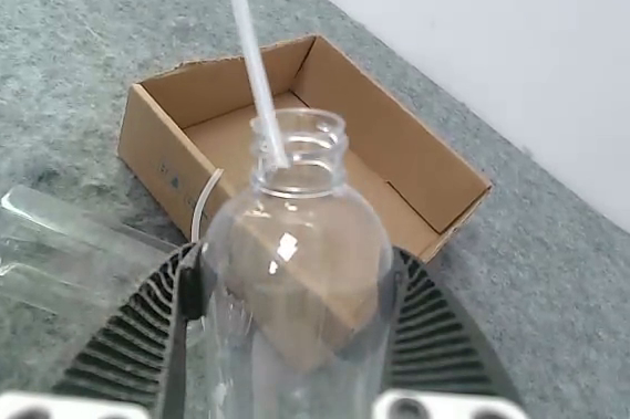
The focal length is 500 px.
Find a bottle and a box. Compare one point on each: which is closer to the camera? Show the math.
Bottle: at (296, 259), depth ≈ 10.6 cm
Box: at (188, 114), depth ≈ 29.8 cm
Compare the depths: 10.6 < 29.8
Answer: bottle
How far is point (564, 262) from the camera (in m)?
0.36
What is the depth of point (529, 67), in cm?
42.0
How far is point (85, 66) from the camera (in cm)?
31.0
